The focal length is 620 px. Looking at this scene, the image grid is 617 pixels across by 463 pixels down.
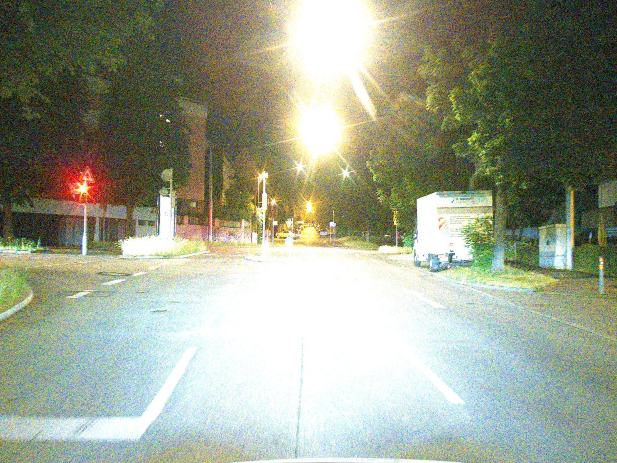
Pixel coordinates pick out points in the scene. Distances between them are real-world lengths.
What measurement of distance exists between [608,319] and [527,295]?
4361mm

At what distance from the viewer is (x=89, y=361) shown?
23.5ft

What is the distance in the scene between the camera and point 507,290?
1686 centimetres

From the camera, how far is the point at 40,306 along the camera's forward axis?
11.8 metres

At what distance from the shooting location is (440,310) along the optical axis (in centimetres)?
1257

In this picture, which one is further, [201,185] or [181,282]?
[201,185]

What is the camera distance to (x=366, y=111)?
37086 mm

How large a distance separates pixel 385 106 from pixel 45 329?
93.0 feet

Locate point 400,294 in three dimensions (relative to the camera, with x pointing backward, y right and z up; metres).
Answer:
(-15.86, 2.36, -1.54)

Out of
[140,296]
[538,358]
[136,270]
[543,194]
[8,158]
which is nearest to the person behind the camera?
[538,358]

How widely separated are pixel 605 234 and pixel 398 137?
1194cm

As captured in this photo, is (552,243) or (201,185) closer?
(552,243)

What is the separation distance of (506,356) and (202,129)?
198 ft

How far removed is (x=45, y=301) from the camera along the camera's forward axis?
12495 millimetres

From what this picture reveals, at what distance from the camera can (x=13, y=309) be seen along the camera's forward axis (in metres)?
10.7

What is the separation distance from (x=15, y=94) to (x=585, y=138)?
55.4ft

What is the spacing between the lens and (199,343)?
8.40 metres

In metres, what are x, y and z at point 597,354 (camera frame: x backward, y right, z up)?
(-8.09, 3.79, -1.54)

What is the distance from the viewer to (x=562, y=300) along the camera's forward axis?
1444 cm

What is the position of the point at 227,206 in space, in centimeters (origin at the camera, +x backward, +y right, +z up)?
(-7532, -975, 290)

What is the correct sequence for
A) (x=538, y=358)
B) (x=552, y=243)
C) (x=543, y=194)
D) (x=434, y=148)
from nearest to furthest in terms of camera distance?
1. (x=538, y=358)
2. (x=552, y=243)
3. (x=434, y=148)
4. (x=543, y=194)

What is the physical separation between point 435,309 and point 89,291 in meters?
8.02

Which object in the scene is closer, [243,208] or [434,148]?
[434,148]
